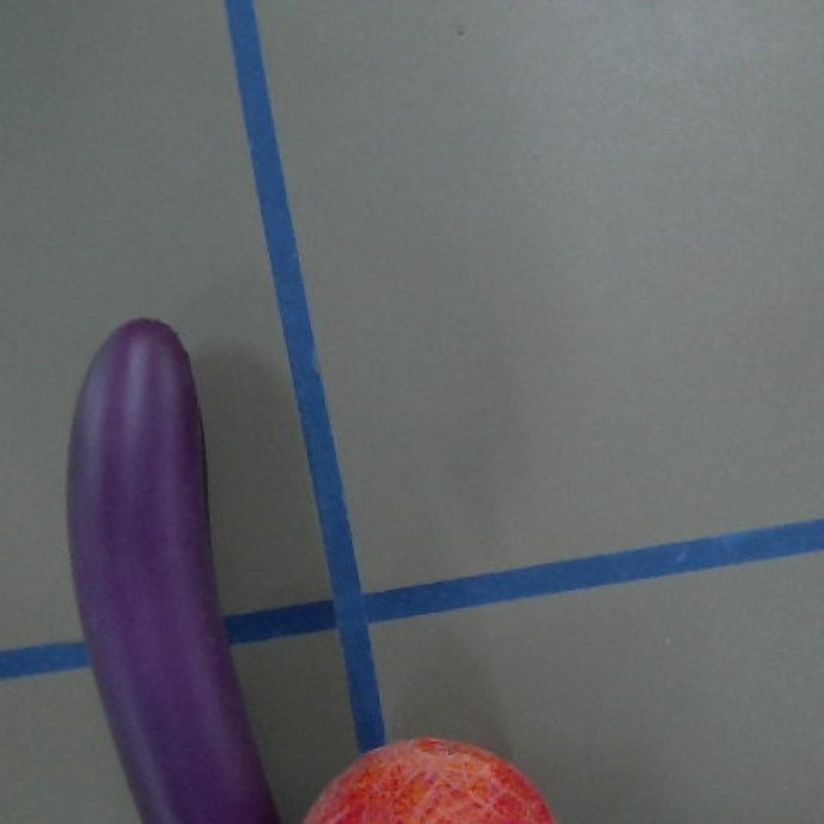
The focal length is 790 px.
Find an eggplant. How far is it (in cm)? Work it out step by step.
Position in the image: (138, 502)
Opposite edges: (78, 596), (213, 570)
Apparent size = √((213 - 78)² + (596 - 570)²) = 137 px
Actual size ≈ 4.0 cm
Depth = focal length × actual size / apparent size = 790 × 4.0 / 137 = 23.1 cm
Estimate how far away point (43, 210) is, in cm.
28.3
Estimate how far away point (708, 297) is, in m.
0.26
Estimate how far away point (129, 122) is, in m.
0.28
